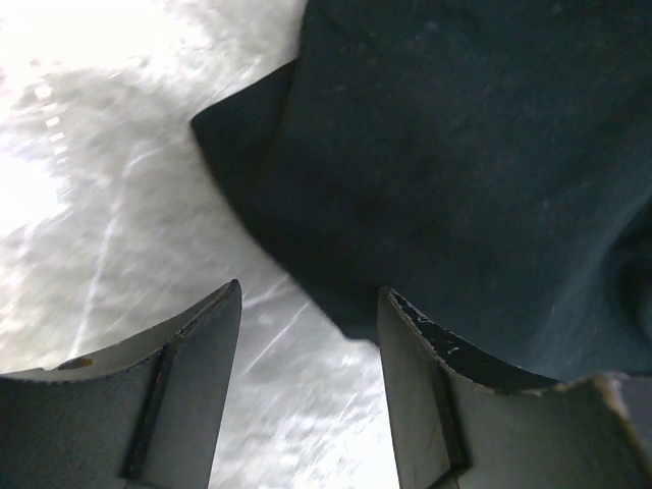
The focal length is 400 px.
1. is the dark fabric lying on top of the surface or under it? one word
on
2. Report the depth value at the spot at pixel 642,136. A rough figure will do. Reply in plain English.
Looking through the camera, the spot at pixel 642,136 is about 197 mm away.
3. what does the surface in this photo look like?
it's a shiny pale grey surface with lighter streaks and bright reflections.
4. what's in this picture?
a gripper's two dark fingers reach toward a piece of black fabric spread out on a glossy grey surface.
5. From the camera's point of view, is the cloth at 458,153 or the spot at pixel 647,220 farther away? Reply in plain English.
Of the spot at pixel 647,220 and the cloth at 458,153, the more distant from the viewpoint is the spot at pixel 647,220.
